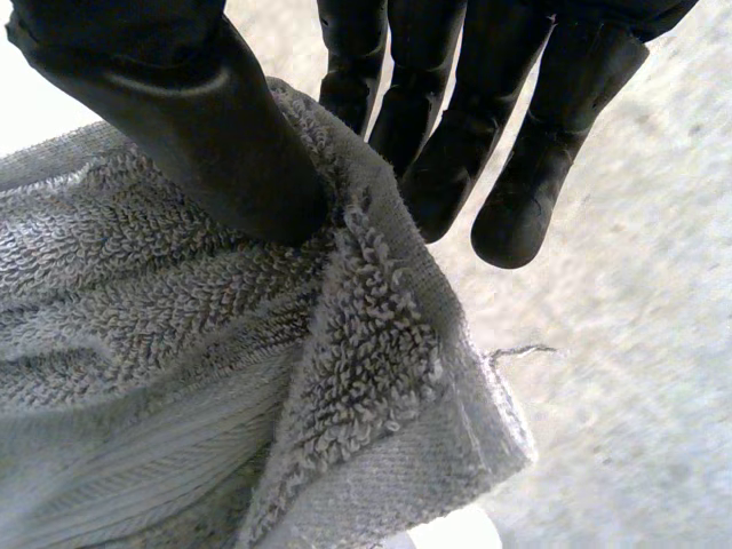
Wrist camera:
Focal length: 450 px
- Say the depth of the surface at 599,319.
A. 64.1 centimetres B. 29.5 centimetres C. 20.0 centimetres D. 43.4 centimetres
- A.
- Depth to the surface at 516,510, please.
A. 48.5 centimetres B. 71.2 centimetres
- B.
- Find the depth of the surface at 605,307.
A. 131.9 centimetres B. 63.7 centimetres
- B.
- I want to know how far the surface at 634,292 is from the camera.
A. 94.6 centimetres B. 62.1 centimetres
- B.
